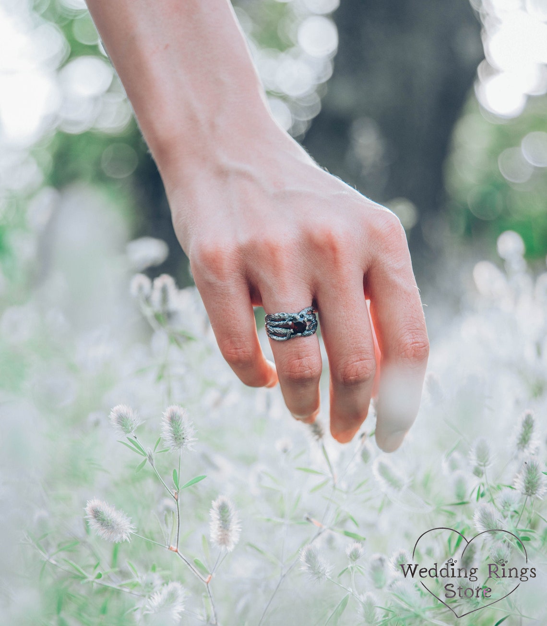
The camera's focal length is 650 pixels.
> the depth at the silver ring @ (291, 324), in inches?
Approximately 10.0 in.
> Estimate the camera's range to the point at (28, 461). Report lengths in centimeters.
Looks like 26.6 cm.
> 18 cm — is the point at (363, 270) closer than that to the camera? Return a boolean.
False
